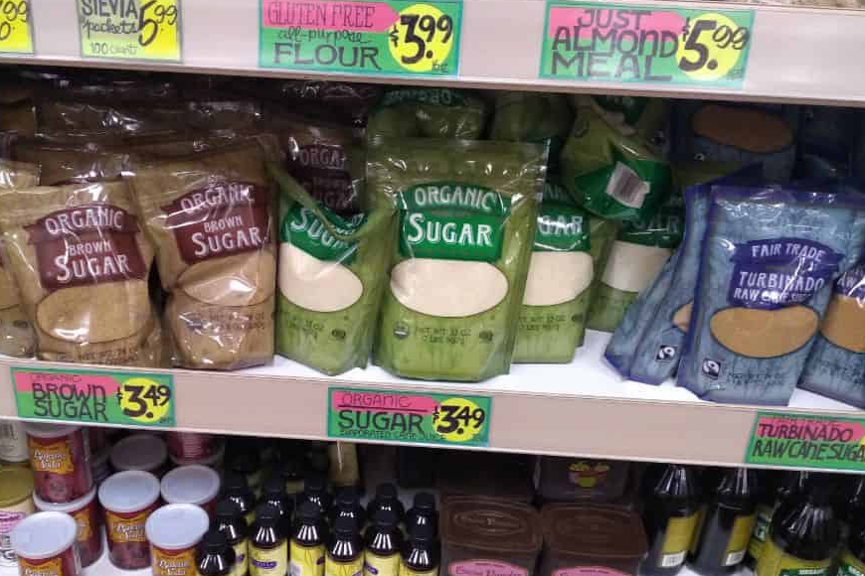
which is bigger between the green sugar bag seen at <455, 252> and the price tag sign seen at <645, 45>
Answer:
The green sugar bag
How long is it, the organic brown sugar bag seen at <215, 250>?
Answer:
Approximately 0.22 m
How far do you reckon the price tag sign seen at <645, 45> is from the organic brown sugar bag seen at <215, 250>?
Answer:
Approximately 0.47 m
